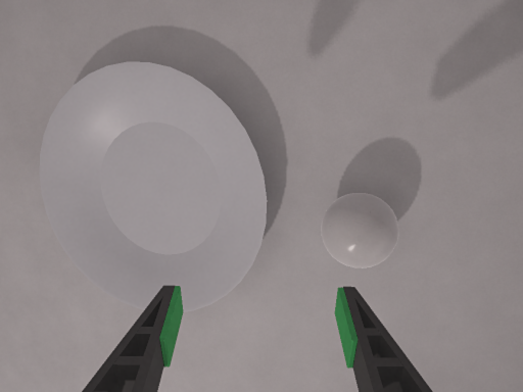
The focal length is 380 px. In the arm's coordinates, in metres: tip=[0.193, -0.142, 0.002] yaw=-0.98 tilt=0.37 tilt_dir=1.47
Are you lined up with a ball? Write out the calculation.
Ball: pixel (360, 230)
Spot straight below the gripper: (302, 225)
Gap right in the image: about 0.037 m
Gap up in the image: about 0.015 m
Image right, in the arm's axes = (cos(yaw), sin(yaw)) = (cos(-0.98), sin(-0.98)) = (0.557, -0.830)
Image up, in the arm's axes = (-sin(yaw), cos(yaw)) = (0.830, 0.557)
Move = gap right * image right + gap up * image up = 0.037 * (0.557, -0.830) + 0.015 * (0.830, 0.557) = (0.033, -0.022) m
Goal = tip + move = (0.193, -0.142) + (0.033, -0.022) = (0.226, -0.164) m
Length of the move = sqrt(0.033^2 + (-0.022)^2) = 0.040 m
Lined up (within 0.02 m)? 0.040 >= 0.02, so no
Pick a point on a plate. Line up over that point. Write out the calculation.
Plate: pixel (152, 185)
Spot straight below the gripper: (302, 225)
Gap right in the image: about -0.108 m
Gap up in the image: about 0.019 m
Image right, in the arm's axes = (cos(yaw), sin(yaw)) = (cos(-0.98), sin(-0.98)) = (0.557, -0.830)
Image up, in the arm's axes = (-sin(yaw), cos(yaw)) = (0.830, 0.557)
Move = gap right * image right + gap up * image up = -0.108 * (0.557, -0.830) + 0.019 * (0.830, 0.557) = (-0.044, 0.100) m
Goal = tip + move = (0.193, -0.142) + (-0.044, 0.100) = (0.149, -0.042) m
Length of the move = sqrt((-0.044)^2 + 0.100^2) = 0.109 m
Lined up before moving (within 0.02 m)? 0.109 >= 0.02, so no
